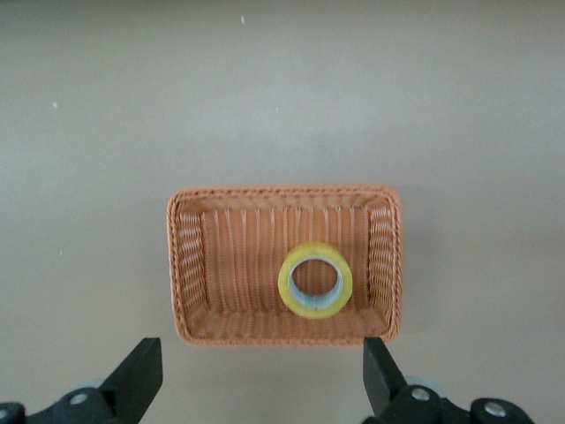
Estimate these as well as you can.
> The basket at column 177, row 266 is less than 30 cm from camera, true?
No
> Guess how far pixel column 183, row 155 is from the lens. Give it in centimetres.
About 55.2 cm from the camera.
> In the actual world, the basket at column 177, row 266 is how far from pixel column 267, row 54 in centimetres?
It comes to 35.4 cm.
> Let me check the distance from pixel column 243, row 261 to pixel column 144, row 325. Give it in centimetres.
Around 20.7 cm, point to point.
